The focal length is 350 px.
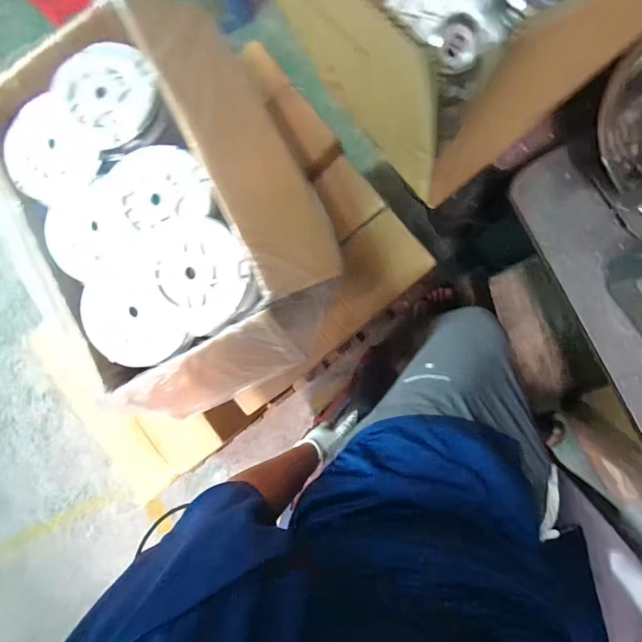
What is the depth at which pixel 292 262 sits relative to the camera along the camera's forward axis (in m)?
0.449

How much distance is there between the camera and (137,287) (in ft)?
1.464

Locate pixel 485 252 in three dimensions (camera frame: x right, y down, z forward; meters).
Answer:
(0.450, -0.186, 0.966)

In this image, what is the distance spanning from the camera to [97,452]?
1415 millimetres

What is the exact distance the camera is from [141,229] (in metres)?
0.446

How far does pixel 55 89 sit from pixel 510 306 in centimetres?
82.9

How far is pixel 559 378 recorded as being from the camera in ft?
2.789

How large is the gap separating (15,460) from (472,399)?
192.2 centimetres

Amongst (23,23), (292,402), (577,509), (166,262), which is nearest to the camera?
(166,262)

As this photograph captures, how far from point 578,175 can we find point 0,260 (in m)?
1.921

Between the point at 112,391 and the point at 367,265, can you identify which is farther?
the point at 367,265

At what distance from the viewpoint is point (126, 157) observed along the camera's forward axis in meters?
0.450

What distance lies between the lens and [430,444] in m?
0.431

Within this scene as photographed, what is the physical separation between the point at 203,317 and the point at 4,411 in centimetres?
163.9

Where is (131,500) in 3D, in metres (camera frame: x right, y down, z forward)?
(-0.781, 0.742, 1.459)

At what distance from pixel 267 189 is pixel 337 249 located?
11.9cm

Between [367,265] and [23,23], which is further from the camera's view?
[23,23]

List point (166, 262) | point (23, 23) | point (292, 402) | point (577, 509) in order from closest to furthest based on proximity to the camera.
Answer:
point (166, 262) < point (577, 509) < point (292, 402) < point (23, 23)

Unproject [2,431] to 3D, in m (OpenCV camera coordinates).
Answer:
(-1.380, 0.477, 1.533)

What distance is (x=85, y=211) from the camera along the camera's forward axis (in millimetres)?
461

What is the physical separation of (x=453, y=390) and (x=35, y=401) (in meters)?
1.648

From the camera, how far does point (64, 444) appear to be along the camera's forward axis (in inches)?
57.43

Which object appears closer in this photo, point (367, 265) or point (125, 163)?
point (125, 163)
